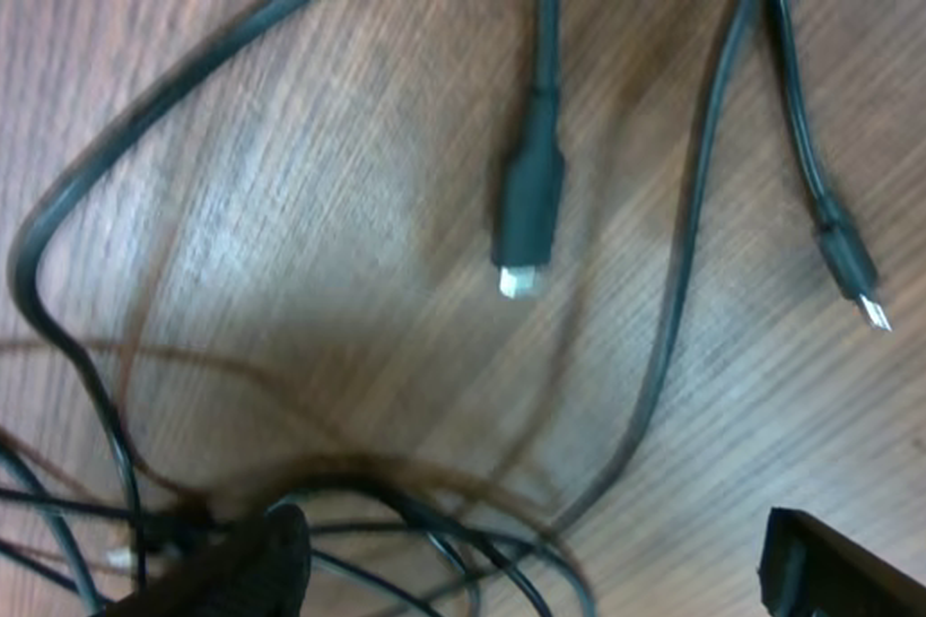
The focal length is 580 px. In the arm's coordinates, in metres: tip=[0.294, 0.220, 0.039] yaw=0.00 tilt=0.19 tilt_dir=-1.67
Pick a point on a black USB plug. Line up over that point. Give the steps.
Black USB plug: at (537, 167)
Going straight down, the gripper lands at: (550, 345)
Error right in the picture ~ -0.002 m
Error up in the picture ~ 0.045 m
Picture right, in the arm's axes = (cos(yaw), sin(yaw)) = (cos(0.00), sin(0.00)) = (1.000, 0.000)
Picture up, in the arm's axes = (-sin(yaw), cos(yaw)) = (0.000, 1.000)
Move = error right * picture right + error up * picture up = -0.002 * (1.000, 0.000) + 0.045 * (0.000, 1.000) = (-0.002, 0.045) m
Goal = tip + move = (0.294, 0.220) + (-0.002, 0.045) = (0.292, 0.265) m
Length of the move = sqrt((-0.002)**2 + 0.045**2) = 0.045 m
Lined up before moving (within 0.02 m)? 0.045 >= 0.02, so no
